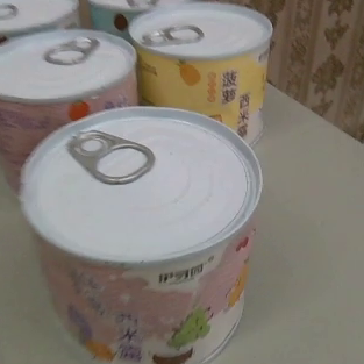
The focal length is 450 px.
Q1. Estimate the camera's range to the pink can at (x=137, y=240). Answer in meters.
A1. Roughly 0.121 m.

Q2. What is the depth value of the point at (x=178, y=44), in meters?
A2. Roughly 0.224 m.

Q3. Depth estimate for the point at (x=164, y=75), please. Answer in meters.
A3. Roughly 0.219 m.

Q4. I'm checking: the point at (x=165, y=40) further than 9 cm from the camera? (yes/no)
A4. Yes.

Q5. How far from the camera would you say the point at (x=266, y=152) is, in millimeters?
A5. Roughly 254 mm.

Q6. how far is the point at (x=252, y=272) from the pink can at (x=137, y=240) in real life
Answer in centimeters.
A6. Roughly 8.2 cm.

